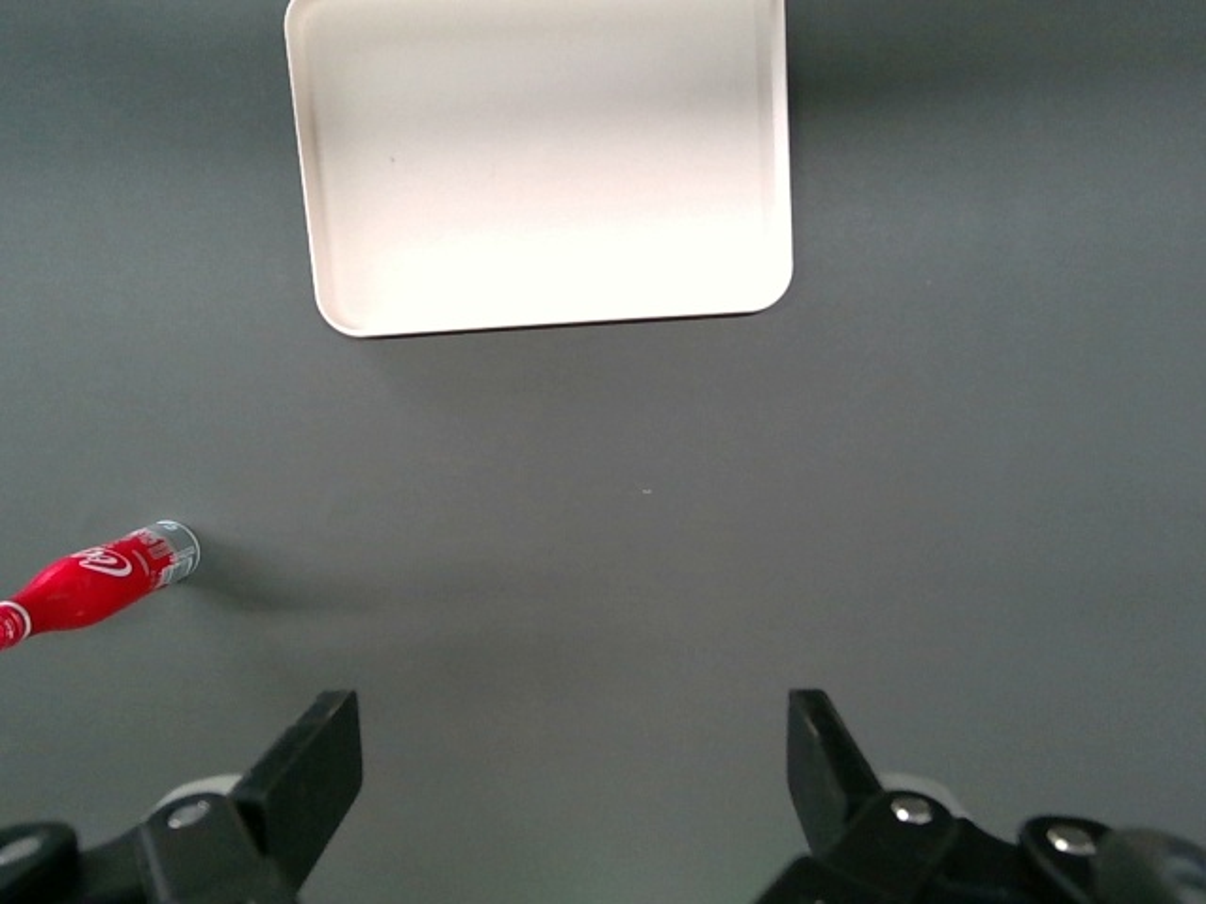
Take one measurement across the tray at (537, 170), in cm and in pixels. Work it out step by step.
Physical span ≈ 38.4 cm
Opposite edges: (300, 169), (788, 156)
Span in the image = √((788 - 300)² + (169 - 156)²) = 488 px
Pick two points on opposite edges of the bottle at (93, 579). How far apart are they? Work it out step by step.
Physical span ≈ 5.1 cm
Opposite edges: (83, 551), (107, 616)
Span in the image = √((107 - 83)² + (616 - 551)²) = 69 px
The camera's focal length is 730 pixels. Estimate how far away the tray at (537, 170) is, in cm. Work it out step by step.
Distance = focal length · physical span / span in the image = 730 · 38.4 / 488 = 57.4 cm
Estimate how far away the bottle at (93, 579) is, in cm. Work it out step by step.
Distance = focal length · physical span / span in the image = 730 · 5.1 / 69 = 54.0 cm
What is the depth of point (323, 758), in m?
0.126
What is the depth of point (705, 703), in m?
0.628
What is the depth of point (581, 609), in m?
0.618
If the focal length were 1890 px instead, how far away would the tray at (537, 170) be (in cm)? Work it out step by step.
Distance = focal length · physical span / span in the image = 1890 · 38.4 / 488 = 148.7 cm
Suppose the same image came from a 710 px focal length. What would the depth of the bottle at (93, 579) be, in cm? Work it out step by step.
Distance = focal length · physical span / span in the image = 710 · 5.1 / 69 = 52.5 cm
